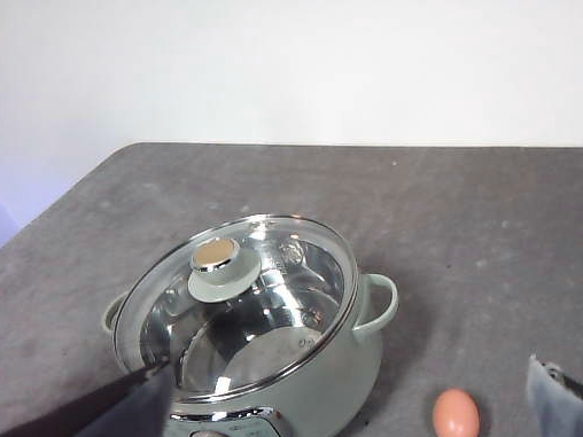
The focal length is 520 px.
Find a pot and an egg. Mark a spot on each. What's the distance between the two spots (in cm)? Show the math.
Pot: at (320, 395), depth ≈ 44.9 cm
Egg: at (455, 419), depth ≈ 46.8 cm
Offset in the image plane ≈ 12.3 cm
Depth offset = 46.8 − 44.9 = 1.9 cm
Total distance = √(offset in the image plane² + depth offset²) = √(12.3² + 1.9²) = 12.4 cm
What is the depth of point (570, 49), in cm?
69.7
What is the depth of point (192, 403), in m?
0.421
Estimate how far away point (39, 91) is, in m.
1.090
